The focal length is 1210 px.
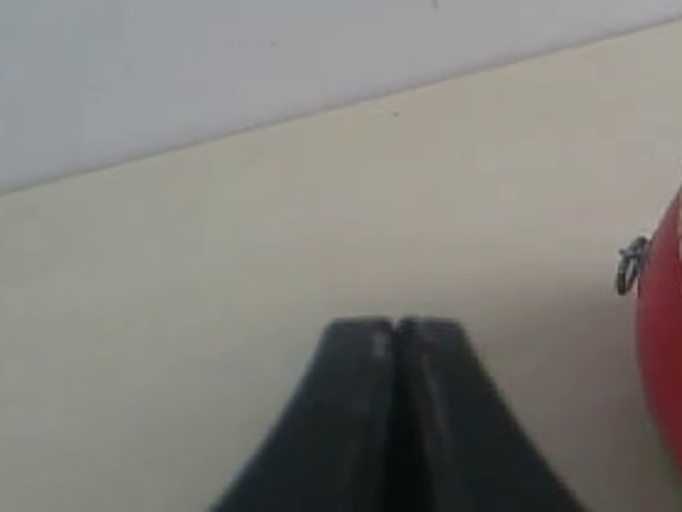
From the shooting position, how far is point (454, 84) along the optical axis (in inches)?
21.23

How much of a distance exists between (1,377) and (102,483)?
62mm

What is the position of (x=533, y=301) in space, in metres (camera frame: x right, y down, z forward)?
(0.073, 0.017, 0.463)

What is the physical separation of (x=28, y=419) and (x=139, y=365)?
1.64 inches

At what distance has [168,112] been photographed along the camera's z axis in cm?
51.1

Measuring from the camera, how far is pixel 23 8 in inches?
17.71

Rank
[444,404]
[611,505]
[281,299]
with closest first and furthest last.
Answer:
[444,404] → [611,505] → [281,299]

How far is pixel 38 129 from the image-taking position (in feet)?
1.63

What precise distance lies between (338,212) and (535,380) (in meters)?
0.11

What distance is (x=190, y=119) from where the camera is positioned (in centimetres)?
51.9

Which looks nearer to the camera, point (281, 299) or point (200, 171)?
point (281, 299)

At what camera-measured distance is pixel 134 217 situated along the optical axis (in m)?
0.51

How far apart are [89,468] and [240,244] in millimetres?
105

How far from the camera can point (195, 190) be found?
51.1 cm

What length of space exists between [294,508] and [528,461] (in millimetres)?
18

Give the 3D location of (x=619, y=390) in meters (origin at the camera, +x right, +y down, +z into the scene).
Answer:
(0.098, 0.047, 0.436)

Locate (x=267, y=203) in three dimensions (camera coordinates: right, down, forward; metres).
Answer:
(-0.031, -0.022, 0.504)

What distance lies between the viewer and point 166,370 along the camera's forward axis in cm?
45.6

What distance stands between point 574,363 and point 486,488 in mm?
366

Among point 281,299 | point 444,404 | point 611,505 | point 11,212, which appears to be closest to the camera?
point 444,404

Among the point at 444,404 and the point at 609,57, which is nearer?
the point at 444,404

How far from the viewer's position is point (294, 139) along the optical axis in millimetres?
526
